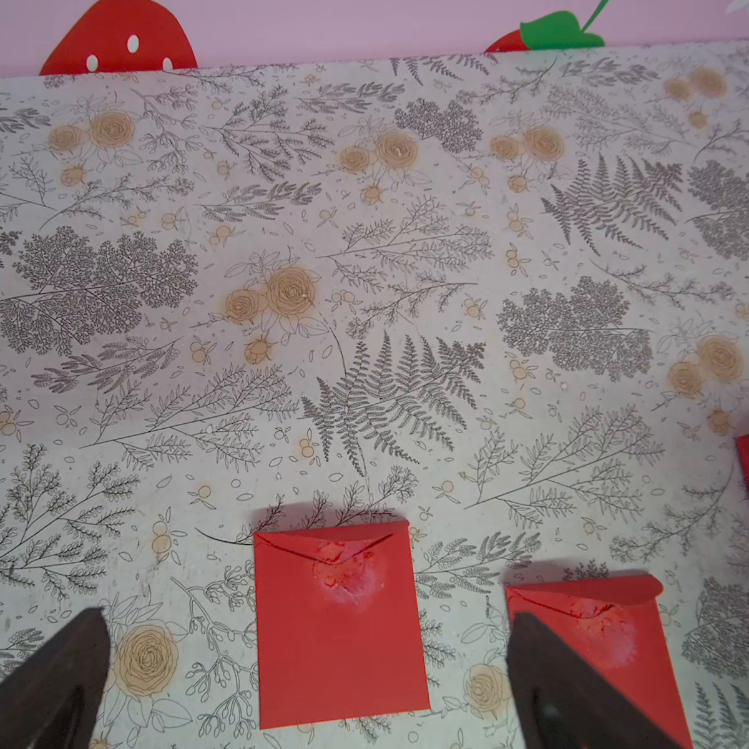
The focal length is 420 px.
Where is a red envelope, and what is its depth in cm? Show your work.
Location: (335, 588)
Opposite edges: (258, 631), (418, 612)
Span in the image = sqrt((418 - 258)^2 + (631 - 612)^2) = 161 px
Real span ≈ 10.6 cm
Depth = focal length * real span / span in the image = 420 * 10.6 / 161 = 27.7 cm
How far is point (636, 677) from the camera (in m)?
0.275
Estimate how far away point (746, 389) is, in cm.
33.4
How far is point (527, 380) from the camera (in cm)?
32.8
